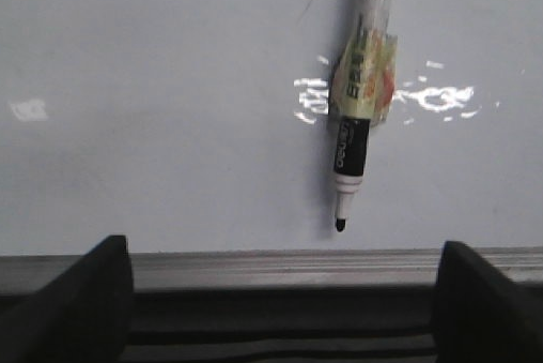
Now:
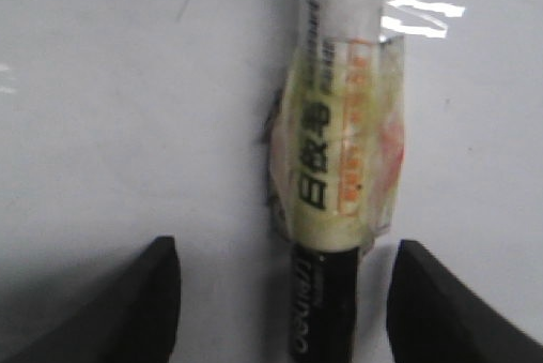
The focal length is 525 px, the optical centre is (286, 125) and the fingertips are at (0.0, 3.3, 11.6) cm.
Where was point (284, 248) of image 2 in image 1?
[336, 124]
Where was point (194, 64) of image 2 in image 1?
[301, 43]
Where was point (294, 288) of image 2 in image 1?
[340, 137]
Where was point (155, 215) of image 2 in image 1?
[275, 111]
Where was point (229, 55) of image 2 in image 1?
[317, 40]
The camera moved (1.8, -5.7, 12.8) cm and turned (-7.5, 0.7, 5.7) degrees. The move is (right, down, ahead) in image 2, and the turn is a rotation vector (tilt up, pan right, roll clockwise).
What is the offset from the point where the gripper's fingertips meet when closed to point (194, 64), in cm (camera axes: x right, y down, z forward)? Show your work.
In image 1: (301, 43)
Lens distortion: small
With the camera's turn undone = (301, 43) rotated by (7.5, -0.7, -5.7) degrees = (283, -30)
Parallax in y = -30 - 64 = -94 px
Pixels from centre = -30 - 125 = -155 px
Depth = (focal length * move down - pixels from centre * move ahead) / parallax = (525 * (-5.7) - (-155) * 12.8) / (-94) = (-2992.5 - (-1984)) / (-94) = -1008.5 / (-94) = 10.7 cm
Right of the camera = (x - centre x) * depth / focal length = (194 - 286) * 10.7 / 525 = -1.9 cm
Down from the camera = (y - centre y) * depth / focal length = (64 - 125) * 10.7 / 525 = -1.2 cm
From the fingertips = (right, down, depth) - fingertips = (-1.9, -1.2, 10.7) - (0.0, 3.3, 11.6) = (-1.9, -4.5, -0.9) cm
Would closing now pinch that exact spot? no
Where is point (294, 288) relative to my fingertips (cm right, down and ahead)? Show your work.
In image 1: (340, 137)
Lens distortion: small
With the camera's turn undone = (340, 137) rotated by (7.5, -0.7, -5.7) degrees = (331, 63)
Parallax in y = 63 - 288 = -225 px
Pixels from centre = 63 - 125 = -62 px
Depth = (focal length * move down - pixels from centre * move ahead) / parallax = (525 * (-5.7) - (-62) * 12.8) / (-225) = (-2992.5 - (-793.6)) / (-225) = -2198.9 / (-225) = 9.8 cm
Right of the camera = (x - centre x) * depth / focal length = (294 - 286) * 9.8 / 525 = 0.1 cm
Down from the camera = (y - centre y) * depth / focal length = (288 - 125) * 9.8 / 525 = 3.0 cm
From the fingertips = (right, down, depth) - fingertips = (0.1, 3.0, 9.8) - (0.0, 3.3, 11.6) = (0.1, -0.3, -1.8) cm
Would closing now pinch that exact spot? yes
